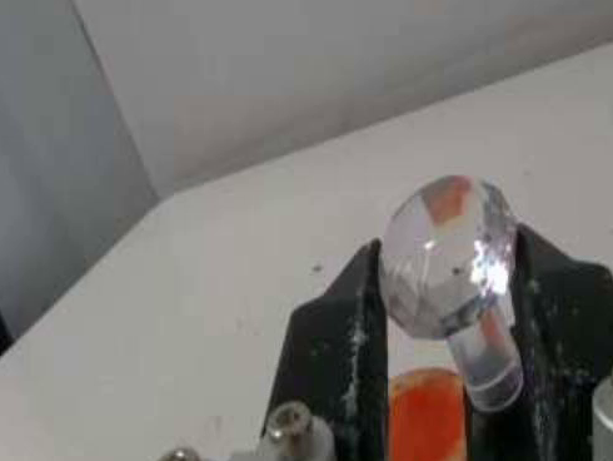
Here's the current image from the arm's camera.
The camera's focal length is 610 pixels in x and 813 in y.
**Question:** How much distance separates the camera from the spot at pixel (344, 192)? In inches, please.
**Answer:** Maybe 19.5 inches.

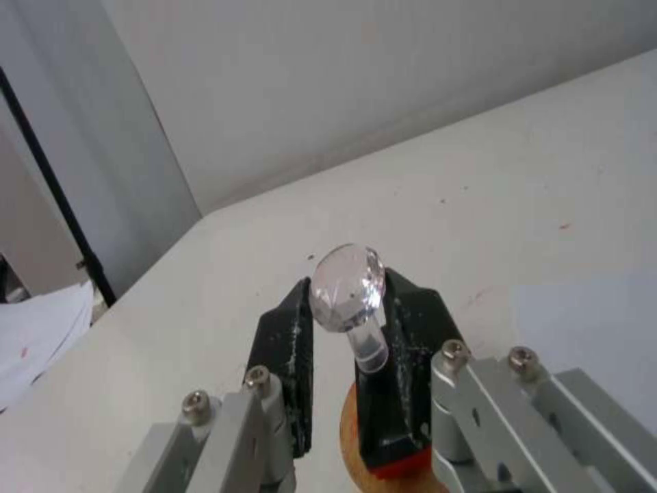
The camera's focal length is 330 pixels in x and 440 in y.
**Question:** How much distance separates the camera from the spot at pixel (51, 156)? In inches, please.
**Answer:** Maybe 28.3 inches.

